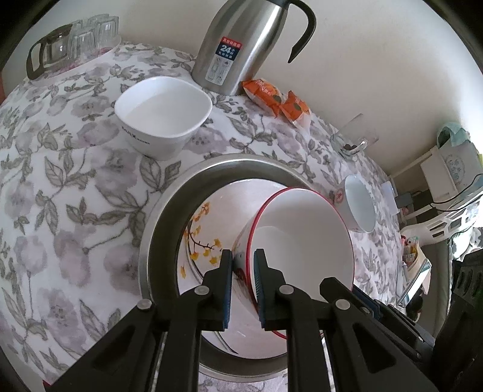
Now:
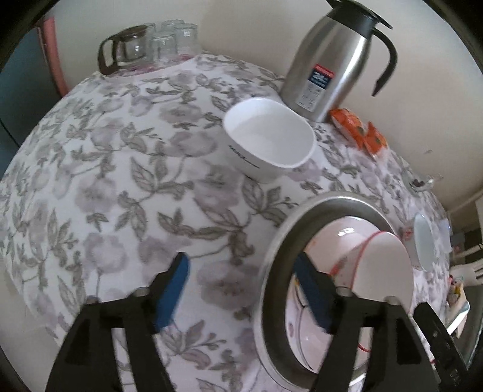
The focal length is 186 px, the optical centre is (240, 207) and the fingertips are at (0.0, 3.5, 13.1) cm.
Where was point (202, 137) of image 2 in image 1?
[105, 125]
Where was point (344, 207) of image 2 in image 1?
[240, 169]
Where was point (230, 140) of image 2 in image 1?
[120, 121]
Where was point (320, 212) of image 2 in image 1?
[211, 178]
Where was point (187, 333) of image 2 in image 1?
[109, 324]
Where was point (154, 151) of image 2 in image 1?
[63, 147]
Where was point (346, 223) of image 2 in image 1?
[244, 186]
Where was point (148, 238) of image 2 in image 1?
[60, 231]
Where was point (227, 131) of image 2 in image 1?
[117, 114]
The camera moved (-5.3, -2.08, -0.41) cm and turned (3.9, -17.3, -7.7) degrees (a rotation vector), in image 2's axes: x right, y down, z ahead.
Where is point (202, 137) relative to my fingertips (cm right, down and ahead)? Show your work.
Same point in image 1: (105, 125)
Lens distortion: too large to triangulate
Estimated depth ≈ 25.1 cm
Right of the camera ≈ -5.5 cm
Down from the camera ≈ -10.1 cm
Offset = (right, down, depth) - fingertips = (-5.5, -10.1, 25.1) - (0.0, 3.5, 13.1) = (-5.5, -13.6, 12.0) cm
Between the fingers? no
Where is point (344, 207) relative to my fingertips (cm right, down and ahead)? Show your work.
Same point in image 1: (240, 169)
Lens distortion: too large to triangulate
Estimated depth ≈ 18.2 cm
Right of the camera ≈ 11.5 cm
Down from the camera ≈ 0.0 cm
Offset = (right, down, depth) - fingertips = (11.5, 0.0, 18.2) - (0.0, 3.5, 13.1) = (11.5, -3.5, 5.1) cm
Between the fingers? no
